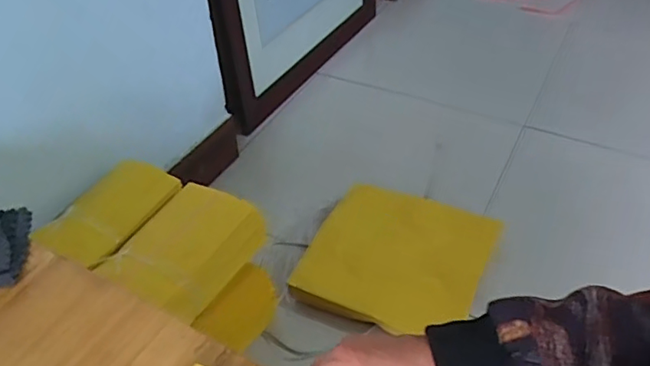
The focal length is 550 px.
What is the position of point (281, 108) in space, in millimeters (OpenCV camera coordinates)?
(-111, -191, 1427)

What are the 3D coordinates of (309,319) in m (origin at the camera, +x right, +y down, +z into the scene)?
(-0.028, 0.247, 1.001)

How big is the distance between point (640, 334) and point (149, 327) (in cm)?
35.7

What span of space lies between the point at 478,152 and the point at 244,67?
0.63 meters

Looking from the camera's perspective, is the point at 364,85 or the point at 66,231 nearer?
the point at 66,231

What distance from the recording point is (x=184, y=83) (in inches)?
44.22

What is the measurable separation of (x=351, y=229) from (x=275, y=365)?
10.79 inches

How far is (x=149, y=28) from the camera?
1.05 meters

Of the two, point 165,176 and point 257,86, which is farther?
point 257,86

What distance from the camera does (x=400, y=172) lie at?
151.8cm

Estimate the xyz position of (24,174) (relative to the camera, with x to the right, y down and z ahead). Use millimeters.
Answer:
(-574, -16, 1062)

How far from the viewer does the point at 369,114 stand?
1485 millimetres

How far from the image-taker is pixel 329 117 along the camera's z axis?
1488 millimetres

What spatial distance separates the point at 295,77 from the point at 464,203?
0.58 meters

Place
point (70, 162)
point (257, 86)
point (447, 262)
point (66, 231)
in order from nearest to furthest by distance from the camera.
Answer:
point (66, 231) < point (447, 262) < point (70, 162) < point (257, 86)

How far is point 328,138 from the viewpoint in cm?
150.2

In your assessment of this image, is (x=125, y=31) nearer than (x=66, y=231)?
No

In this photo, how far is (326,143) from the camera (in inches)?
59.18

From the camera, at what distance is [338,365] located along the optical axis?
1.155 feet

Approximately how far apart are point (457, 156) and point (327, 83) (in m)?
0.40

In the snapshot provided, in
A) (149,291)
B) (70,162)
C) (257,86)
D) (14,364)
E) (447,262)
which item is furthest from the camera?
(257,86)

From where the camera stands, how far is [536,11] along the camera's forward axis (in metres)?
1.78

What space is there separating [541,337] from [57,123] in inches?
39.44
